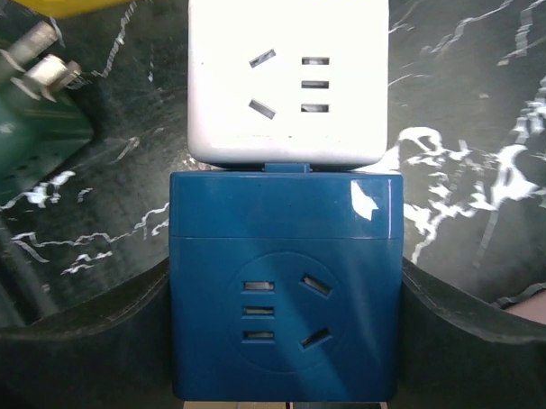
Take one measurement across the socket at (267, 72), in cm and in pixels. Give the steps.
Physical size ~ 5.3 cm
Endpoints: (188, 72), (386, 72)
Size in pixels = 386 - 188 = 198 px
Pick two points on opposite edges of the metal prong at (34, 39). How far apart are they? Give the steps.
Physical size ~ 2.2 cm
Endpoints: (10, 62), (50, 26)
Size in pixels = sqrt((50 - 10)**2 + (62 - 26)**2) = 54 px
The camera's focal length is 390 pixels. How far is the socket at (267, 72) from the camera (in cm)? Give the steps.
Distance from the camera = focal length * physical size / size in pixels = 390 * 5.3 / 198 = 10.4 cm
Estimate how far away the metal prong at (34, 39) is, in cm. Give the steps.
Distance from the camera = focal length * physical size / size in pixels = 390 * 2.2 / 54 = 15.9 cm
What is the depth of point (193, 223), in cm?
9.5
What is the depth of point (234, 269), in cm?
9.5
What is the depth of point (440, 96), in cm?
19.0
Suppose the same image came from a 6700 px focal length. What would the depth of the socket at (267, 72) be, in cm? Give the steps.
Distance from the camera = focal length * physical size / size in pixels = 6700 * 5.3 / 198 = 179.3 cm
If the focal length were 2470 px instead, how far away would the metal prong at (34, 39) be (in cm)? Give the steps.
Distance from the camera = focal length * physical size / size in pixels = 2470 * 2.2 / 54 = 100.6 cm
